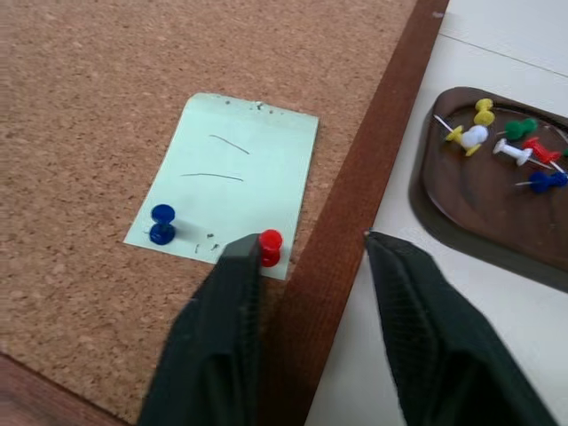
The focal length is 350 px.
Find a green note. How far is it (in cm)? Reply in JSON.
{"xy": [233, 183], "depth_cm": 11.9}
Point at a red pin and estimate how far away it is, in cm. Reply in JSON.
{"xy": [271, 244], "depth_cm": 9.8}
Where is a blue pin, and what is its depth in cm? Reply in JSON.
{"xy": [162, 224], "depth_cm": 9.9}
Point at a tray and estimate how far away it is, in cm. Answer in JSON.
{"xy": [498, 190], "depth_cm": 13.6}
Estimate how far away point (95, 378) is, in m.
0.084
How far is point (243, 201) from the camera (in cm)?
11.6
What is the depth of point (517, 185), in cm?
13.9
